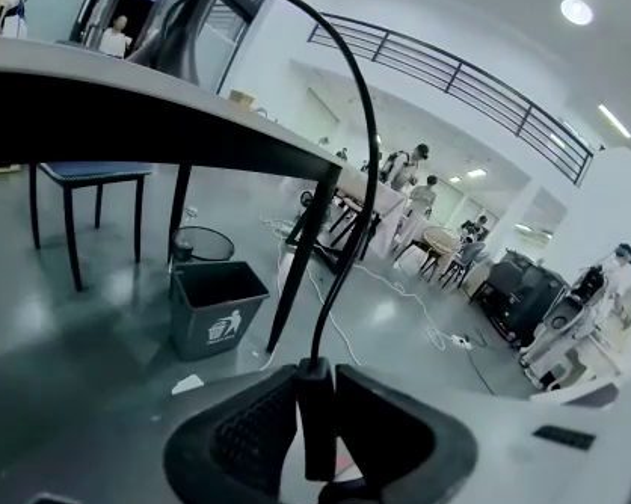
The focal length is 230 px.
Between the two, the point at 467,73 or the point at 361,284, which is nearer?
the point at 361,284

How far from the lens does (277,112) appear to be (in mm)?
4486

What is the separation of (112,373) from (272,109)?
16.863 ft

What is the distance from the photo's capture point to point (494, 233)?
3571 millimetres

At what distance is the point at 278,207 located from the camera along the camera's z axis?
98.13 inches

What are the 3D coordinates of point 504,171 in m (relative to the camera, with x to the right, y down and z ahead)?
(3.614, -1.543, 3.512)

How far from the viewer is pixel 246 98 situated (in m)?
3.323

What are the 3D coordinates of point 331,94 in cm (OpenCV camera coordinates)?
(37.8, -362.4, 462.9)

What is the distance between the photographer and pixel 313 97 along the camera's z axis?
499.9 cm

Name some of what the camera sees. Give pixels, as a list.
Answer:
- black inline switch (316,421)

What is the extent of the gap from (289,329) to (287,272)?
0.482 meters

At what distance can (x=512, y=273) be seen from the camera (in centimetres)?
247.7

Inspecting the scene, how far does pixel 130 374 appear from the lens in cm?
49.9

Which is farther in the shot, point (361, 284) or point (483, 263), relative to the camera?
point (483, 263)

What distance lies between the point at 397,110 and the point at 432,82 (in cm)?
87.2

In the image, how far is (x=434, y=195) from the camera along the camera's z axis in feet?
13.888

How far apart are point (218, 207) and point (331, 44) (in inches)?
172.32

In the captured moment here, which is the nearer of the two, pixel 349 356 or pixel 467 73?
pixel 349 356
